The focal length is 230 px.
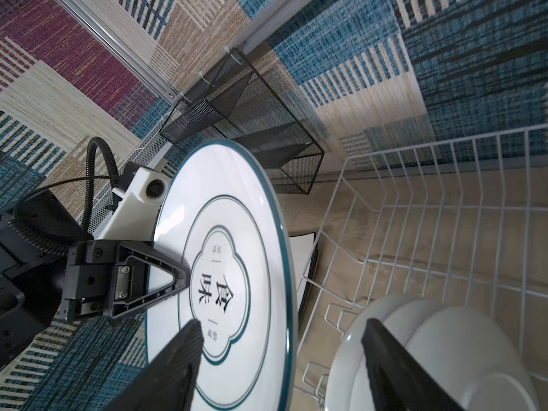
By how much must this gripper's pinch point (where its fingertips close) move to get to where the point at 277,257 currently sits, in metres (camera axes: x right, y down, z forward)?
(-0.001, -0.026, 0.016)

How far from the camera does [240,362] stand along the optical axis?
0.449 ft

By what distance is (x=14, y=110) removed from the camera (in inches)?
21.74

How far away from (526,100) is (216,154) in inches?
17.63

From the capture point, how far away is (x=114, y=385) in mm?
686

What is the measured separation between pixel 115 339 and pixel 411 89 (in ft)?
3.05

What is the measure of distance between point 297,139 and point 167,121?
0.39 metres

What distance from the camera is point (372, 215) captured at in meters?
0.49

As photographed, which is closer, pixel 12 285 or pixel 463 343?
pixel 463 343

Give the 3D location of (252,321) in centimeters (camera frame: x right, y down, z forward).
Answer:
(-1.2, 6.2, 13.3)

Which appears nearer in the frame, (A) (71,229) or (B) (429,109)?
(A) (71,229)

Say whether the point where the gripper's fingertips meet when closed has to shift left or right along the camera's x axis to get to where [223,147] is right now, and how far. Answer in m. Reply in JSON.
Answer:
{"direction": "left", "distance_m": 0.036}

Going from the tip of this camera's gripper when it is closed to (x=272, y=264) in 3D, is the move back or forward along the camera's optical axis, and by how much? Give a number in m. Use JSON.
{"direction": "forward", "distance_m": 0.022}

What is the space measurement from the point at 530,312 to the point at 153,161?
802 millimetres

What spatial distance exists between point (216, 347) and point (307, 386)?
328 mm

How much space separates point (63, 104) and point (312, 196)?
2.239 feet

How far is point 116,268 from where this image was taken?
0.22m

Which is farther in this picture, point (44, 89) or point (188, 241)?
point (44, 89)

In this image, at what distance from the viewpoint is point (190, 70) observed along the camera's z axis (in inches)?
24.14

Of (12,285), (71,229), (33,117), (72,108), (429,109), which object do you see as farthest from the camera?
(72,108)

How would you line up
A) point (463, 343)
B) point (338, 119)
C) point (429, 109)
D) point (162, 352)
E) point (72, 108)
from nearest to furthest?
point (162, 352)
point (463, 343)
point (429, 109)
point (338, 119)
point (72, 108)

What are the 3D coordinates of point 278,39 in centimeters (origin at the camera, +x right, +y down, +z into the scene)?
(1.0, -29.2, 43.2)

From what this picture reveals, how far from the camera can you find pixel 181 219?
0.21 metres

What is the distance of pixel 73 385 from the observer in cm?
63.0

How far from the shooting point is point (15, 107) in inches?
21.77

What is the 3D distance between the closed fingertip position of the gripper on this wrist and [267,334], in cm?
2.7

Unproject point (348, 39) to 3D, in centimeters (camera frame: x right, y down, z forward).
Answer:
(12.4, -25.7, 37.3)
